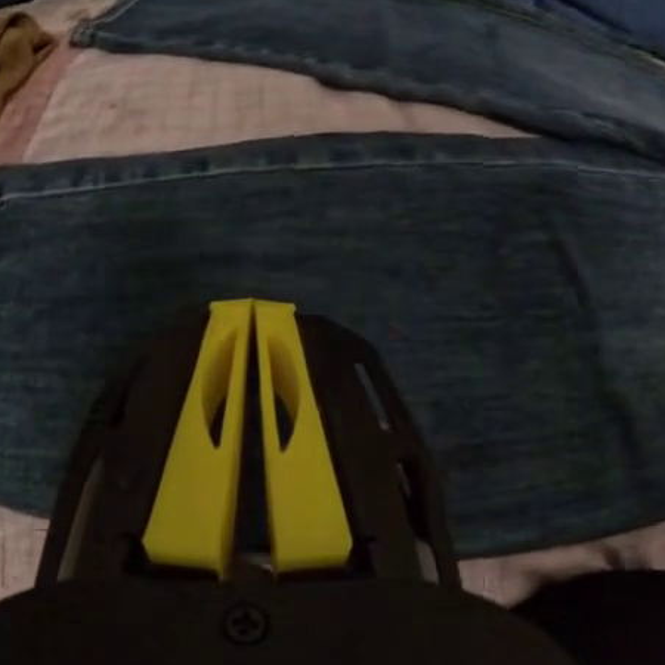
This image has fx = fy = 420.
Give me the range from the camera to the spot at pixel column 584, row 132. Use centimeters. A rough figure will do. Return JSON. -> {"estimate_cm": 47}
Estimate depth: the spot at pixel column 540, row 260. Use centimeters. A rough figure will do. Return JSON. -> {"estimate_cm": 38}
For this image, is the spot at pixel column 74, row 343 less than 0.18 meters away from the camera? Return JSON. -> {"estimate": false}
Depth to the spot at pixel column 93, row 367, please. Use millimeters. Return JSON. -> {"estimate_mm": 273}
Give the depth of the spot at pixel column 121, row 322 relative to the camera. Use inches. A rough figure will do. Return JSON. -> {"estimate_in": 11}
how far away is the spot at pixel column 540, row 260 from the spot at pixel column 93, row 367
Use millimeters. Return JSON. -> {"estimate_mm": 407}
